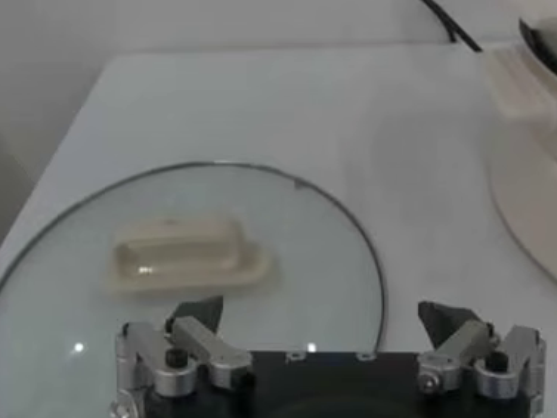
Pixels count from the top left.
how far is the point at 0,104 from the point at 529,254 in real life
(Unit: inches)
Estimated: 26.6 in.
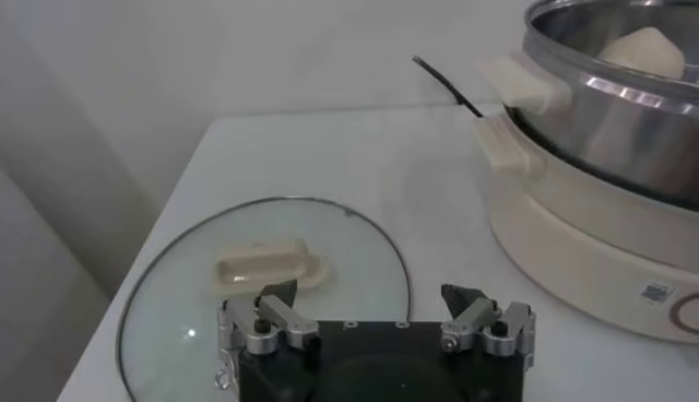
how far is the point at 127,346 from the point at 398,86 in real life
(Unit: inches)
Estimated: 21.2 in.
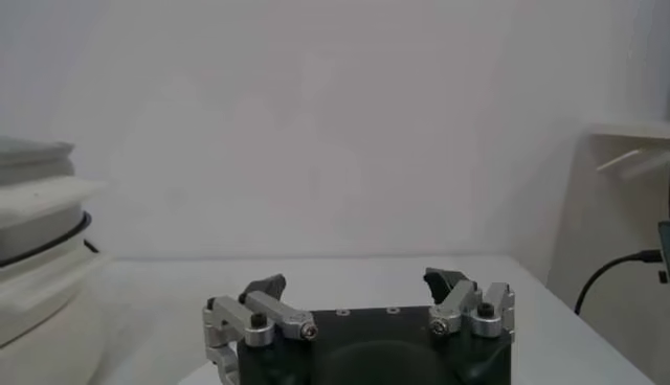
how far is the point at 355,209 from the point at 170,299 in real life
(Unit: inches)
Estimated: 12.3 in.
